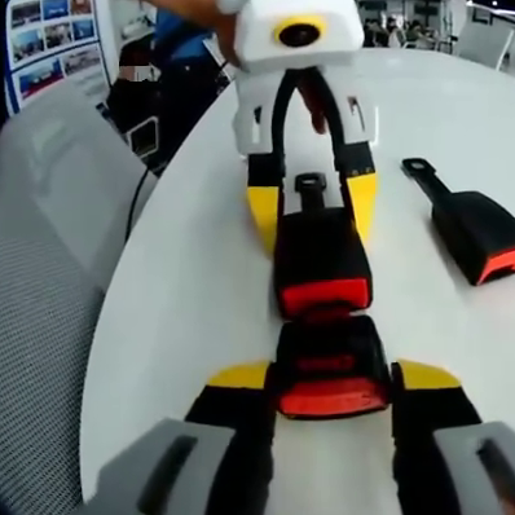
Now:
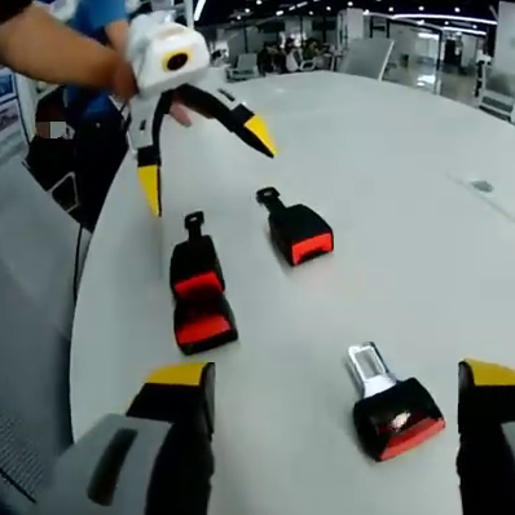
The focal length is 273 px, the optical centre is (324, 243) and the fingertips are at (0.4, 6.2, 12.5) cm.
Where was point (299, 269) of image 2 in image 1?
[480, 288]
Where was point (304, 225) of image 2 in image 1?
[496, 228]
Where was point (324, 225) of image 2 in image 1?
out of view
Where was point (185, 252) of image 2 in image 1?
[306, 232]
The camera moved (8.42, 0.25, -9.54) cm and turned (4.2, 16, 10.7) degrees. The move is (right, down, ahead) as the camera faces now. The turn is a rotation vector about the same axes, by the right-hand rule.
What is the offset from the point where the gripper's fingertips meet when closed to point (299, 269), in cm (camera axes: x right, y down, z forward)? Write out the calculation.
Same point in image 1: (480, 288)
Lens distortion: too large to triangulate
Estimated depth ≈ 26.8 cm
Right of the camera = (x - centre x) × depth / focal length = (299 - 324) × 26.8 / 273 = -2.5 cm
Down from the camera = (y - centre y) × depth / focal length = (269 - 243) × 26.8 / 273 = 2.6 cm
Offset = (right, down, depth) - fingertips = (-2.5, 2.6, 26.8) - (0.4, 6.2, 12.5) = (-2.9, -3.6, 14.3) cm
Between the fingers? no
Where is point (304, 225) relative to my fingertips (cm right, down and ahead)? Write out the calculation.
Same point in image 1: (496, 228)
Lens distortion: too large to triangulate
Estimated depth ≈ 27.2 cm
Right of the camera = (x - centre x) × depth / focal length = (304 - 324) × 27.2 / 273 = -2.0 cm
Down from the camera = (y - centre y) × depth / focal length = (225 - 243) × 27.2 / 273 = -1.8 cm
Offset = (right, down, depth) - fingertips = (-2.0, -1.8, 27.2) - (0.4, 6.2, 12.5) = (-2.4, -8.0, 14.7) cm
Between the fingers? no
